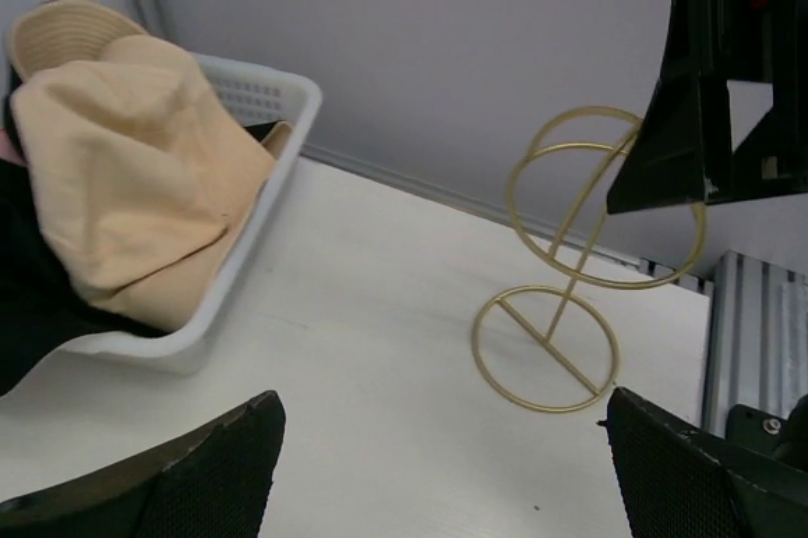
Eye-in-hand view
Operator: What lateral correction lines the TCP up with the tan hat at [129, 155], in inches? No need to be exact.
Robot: 9 to the left
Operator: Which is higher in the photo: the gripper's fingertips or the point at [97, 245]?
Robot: The point at [97, 245].
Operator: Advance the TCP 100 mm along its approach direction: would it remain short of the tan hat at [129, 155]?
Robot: Yes.
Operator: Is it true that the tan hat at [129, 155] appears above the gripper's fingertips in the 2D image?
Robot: Yes.
